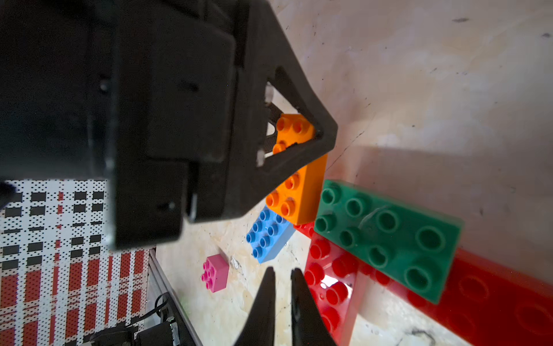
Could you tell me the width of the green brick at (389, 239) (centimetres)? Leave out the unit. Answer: 3.0
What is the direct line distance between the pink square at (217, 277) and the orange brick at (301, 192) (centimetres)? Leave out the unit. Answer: 20.2
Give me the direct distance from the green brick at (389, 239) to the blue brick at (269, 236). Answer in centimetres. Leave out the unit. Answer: 11.2
